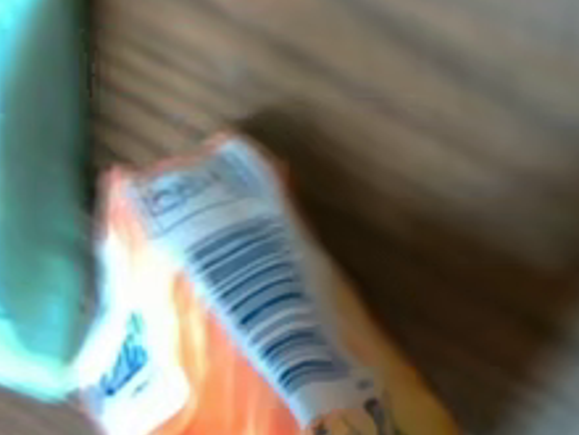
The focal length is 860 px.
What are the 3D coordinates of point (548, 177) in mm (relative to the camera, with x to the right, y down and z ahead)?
(39, -6, 124)

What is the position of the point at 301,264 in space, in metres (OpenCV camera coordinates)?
(0.002, 0.006, 0.114)

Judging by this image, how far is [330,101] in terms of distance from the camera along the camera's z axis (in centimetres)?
13.9

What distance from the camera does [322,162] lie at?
0.144m

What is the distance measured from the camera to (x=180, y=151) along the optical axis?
0.158m

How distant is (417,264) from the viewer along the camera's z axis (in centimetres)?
14.1

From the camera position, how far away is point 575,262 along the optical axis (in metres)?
0.126

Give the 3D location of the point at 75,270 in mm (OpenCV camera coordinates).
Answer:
(-37, 10, 159)

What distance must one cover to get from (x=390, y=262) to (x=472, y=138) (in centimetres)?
2.7

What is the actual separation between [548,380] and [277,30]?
0.072 meters

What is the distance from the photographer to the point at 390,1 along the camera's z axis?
0.420 feet

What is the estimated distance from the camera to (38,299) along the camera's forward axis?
0.506 feet

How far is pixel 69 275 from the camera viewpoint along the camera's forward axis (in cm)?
15.8

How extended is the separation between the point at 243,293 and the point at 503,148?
1.80 inches

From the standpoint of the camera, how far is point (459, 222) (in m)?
0.134

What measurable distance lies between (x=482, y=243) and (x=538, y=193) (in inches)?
0.50

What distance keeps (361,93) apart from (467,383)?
5.2 centimetres
